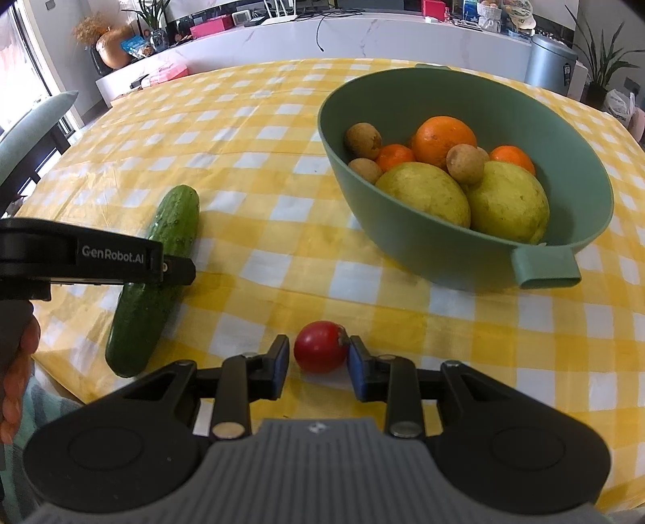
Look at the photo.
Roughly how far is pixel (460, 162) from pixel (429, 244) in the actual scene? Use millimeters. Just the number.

66

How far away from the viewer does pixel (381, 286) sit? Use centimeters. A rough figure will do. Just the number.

19

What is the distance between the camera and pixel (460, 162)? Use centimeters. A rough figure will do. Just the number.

15

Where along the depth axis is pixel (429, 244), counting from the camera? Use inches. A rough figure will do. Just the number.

5

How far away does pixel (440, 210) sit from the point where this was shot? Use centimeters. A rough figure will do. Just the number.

14

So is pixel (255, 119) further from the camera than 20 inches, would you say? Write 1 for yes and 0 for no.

0

